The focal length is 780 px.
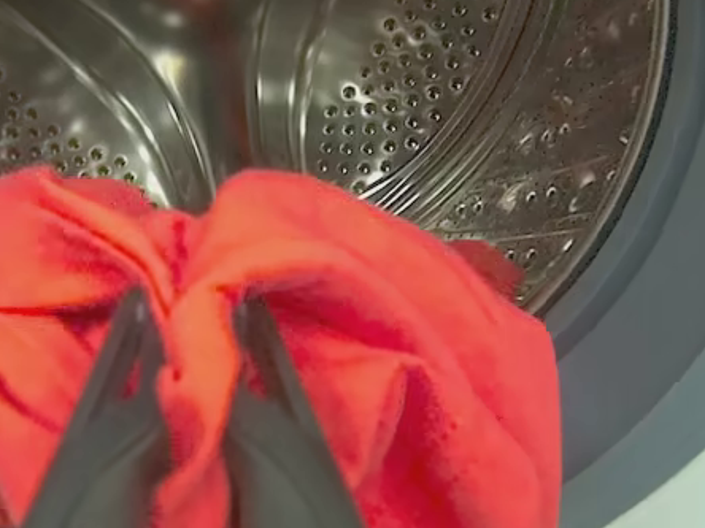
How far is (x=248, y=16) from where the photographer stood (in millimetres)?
507

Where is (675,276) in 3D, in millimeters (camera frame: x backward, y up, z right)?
(-254, -4, 95)

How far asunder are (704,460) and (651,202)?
0.08 metres

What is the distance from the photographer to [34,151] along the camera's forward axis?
0.53 meters

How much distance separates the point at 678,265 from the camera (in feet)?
0.83

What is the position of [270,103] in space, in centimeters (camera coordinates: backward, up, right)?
(-53.9, 11.3, -5.6)

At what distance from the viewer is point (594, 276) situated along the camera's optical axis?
28.7cm

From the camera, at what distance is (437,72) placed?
55.2cm

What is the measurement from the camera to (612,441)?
0.26m

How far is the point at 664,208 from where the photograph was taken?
0.26 m

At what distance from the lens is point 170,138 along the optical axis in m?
0.54

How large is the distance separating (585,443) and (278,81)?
0.34 meters

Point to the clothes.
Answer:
(350,368)

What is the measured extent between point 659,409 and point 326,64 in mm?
351
